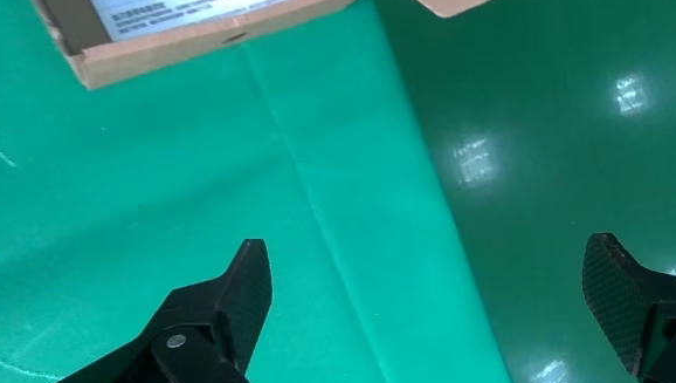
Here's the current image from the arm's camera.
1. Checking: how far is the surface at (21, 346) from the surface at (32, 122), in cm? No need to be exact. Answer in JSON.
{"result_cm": 13}
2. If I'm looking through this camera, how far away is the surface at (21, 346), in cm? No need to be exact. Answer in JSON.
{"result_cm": 30}
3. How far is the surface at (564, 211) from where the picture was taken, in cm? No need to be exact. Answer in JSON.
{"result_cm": 44}
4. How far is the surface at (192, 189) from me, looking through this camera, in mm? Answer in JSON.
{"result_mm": 339}
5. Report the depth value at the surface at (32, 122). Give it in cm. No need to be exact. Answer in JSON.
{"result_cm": 31}
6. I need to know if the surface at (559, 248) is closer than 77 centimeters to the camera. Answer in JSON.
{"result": true}
